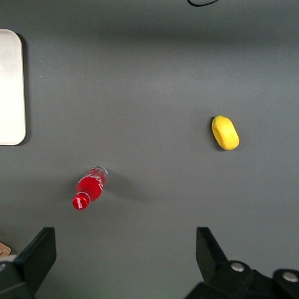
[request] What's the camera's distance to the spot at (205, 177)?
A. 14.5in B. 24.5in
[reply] B. 24.5in
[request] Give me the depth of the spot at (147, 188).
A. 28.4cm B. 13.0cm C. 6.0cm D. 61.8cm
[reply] D. 61.8cm
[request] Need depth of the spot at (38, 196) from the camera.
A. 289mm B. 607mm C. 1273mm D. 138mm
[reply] B. 607mm
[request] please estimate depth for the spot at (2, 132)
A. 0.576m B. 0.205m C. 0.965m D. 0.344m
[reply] A. 0.576m
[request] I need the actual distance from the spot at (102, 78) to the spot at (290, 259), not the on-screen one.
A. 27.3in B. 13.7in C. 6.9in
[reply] A. 27.3in
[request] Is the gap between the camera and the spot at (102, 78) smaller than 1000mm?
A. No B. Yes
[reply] B. Yes
